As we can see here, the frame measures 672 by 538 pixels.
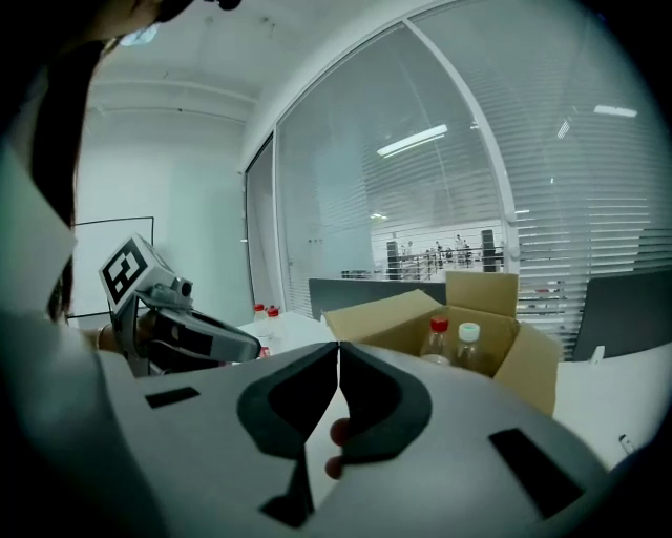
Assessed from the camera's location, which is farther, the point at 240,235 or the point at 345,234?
the point at 240,235

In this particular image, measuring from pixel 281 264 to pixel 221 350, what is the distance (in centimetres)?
108.9

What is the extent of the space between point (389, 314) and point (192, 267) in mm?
1899

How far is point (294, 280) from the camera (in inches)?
43.54

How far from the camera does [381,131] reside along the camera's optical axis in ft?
1.790

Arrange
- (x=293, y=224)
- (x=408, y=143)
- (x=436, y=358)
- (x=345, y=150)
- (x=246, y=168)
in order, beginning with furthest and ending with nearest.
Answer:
(x=246, y=168) > (x=293, y=224) > (x=345, y=150) > (x=408, y=143) > (x=436, y=358)

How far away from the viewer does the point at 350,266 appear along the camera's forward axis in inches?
30.19

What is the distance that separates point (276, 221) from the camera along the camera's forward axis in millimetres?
1149

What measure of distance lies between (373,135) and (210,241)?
1.833 m

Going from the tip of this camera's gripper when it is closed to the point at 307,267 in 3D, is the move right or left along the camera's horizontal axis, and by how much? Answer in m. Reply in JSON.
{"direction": "left", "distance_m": 0.181}

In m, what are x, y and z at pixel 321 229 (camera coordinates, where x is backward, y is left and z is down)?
(-0.872, 0.083, -0.192)

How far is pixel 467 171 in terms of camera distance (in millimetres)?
373

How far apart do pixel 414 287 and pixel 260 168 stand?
83.27 inches

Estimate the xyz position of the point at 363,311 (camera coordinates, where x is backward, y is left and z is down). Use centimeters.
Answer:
(-34.3, -6.1, 10.7)

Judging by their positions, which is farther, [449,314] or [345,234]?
[345,234]

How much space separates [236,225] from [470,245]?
7.051 feet

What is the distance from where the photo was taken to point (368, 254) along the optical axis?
2.270 ft

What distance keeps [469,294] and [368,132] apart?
74.2 centimetres

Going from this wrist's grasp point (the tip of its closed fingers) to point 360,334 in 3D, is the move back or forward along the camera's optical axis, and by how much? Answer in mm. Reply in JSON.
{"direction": "forward", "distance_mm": 169}

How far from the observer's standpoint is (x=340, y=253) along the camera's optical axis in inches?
31.46

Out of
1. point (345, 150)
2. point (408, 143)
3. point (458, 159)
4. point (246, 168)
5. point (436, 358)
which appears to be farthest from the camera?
point (246, 168)

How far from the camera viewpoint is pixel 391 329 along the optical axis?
0.295 meters

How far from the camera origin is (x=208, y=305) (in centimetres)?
140.7

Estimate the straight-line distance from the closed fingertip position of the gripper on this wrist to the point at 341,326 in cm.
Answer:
20.1

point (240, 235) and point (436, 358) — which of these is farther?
point (240, 235)

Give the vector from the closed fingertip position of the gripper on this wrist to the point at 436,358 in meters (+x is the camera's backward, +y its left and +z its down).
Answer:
(-0.132, -0.192, 0.124)

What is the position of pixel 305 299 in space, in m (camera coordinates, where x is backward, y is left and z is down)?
(-1.032, 0.212, 0.243)
